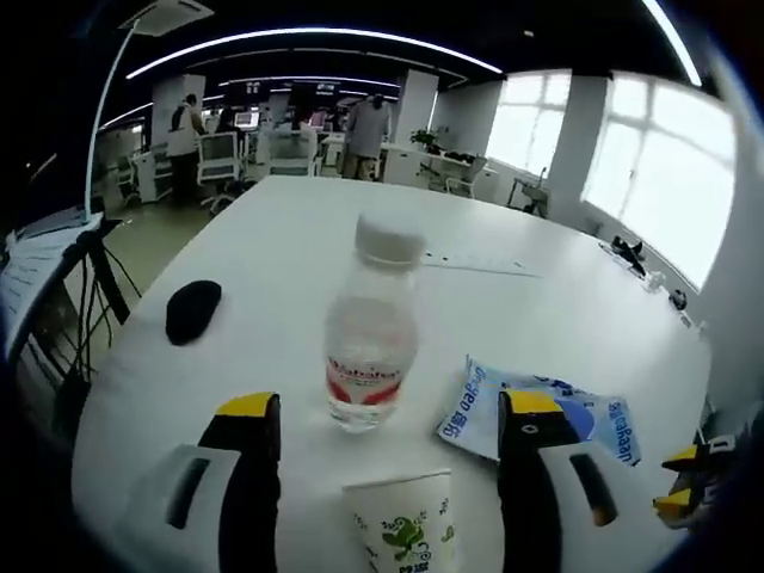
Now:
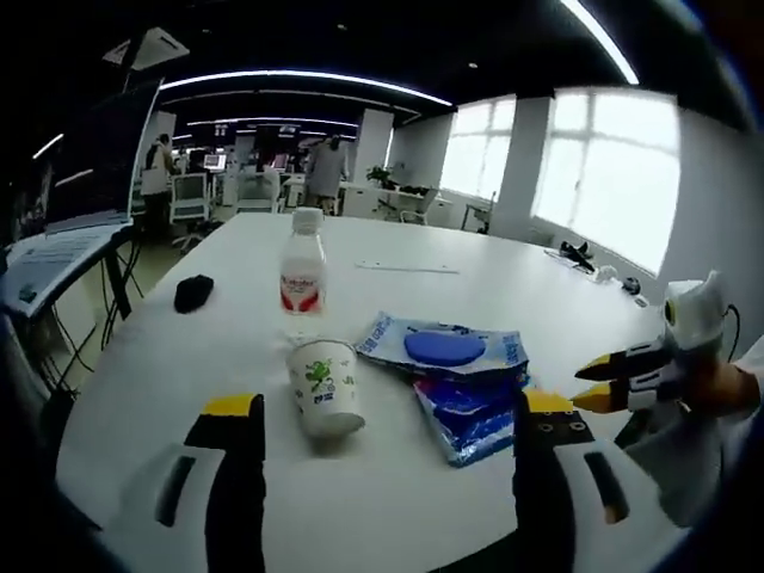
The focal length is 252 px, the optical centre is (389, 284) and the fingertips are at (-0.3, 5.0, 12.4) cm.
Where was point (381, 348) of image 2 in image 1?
[471, 424]
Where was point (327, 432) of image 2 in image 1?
out of view
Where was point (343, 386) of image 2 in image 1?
[441, 546]
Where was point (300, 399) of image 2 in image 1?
[373, 557]
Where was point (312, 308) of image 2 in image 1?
[383, 401]
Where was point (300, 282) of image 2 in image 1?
[369, 374]
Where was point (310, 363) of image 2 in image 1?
[391, 519]
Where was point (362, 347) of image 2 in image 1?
[448, 429]
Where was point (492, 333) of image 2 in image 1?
[597, 398]
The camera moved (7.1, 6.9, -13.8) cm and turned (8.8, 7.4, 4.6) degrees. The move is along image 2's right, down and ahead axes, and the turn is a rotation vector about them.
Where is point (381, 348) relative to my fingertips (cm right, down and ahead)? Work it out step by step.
Match in image 1: (471, 424)
Lens distortion: too large to triangulate
Estimated depth ~ 31.9 cm
Right of the camera = (x - centre x) * depth / focal length = (381 - 389) * 31.9 / 252 = -1.0 cm
Down from the camera = (y - centre y) * depth / focal length = (348 - 284) * 31.9 / 252 = 8.1 cm
Offset = (right, down, depth) - fingertips = (-1.0, 8.1, 31.9) - (-0.3, 5.0, 12.4) = (-0.7, 3.1, 19.5) cm
If I closed now, would that point be between the fingertips? no
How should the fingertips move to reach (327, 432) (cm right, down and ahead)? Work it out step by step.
Match in image 1: out of view, so can't triangulate
Estimated depth ~ 18.4 cm
Right of the camera ~ -5.3 cm
Down from the camera ~ 12.7 cm
Offset = (right, down, depth) - fingertips = (-5.3, 12.7, 18.4) - (-0.3, 5.0, 12.4) = (-5.0, 7.7, 6.0) cm
If I closed now, would that point be between the fingertips? no
